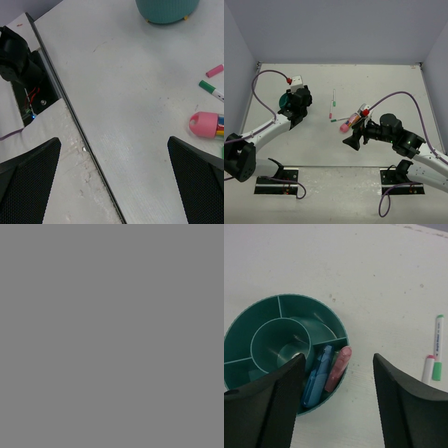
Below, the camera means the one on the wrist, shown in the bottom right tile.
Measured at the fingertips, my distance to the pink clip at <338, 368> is 5 cm.
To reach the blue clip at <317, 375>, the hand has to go left.
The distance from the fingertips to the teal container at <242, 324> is 16 cm.
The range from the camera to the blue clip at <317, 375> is 22 cm.
